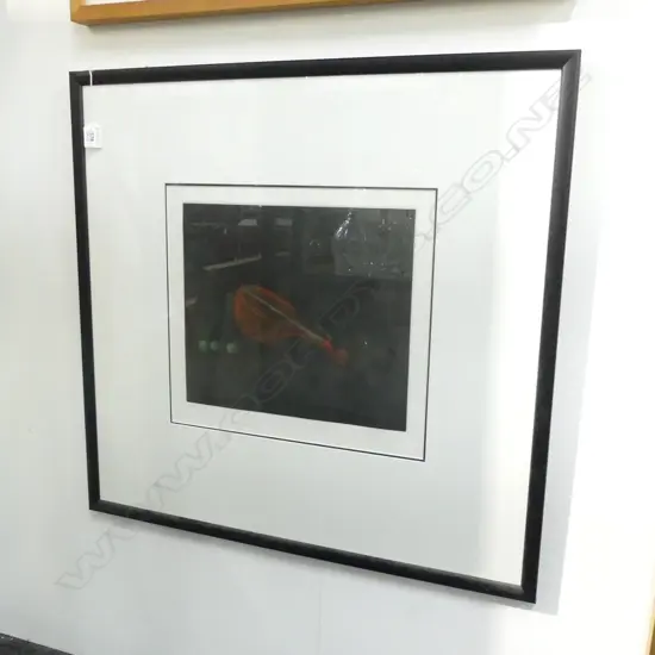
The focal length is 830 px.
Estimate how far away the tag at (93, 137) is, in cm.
127.2
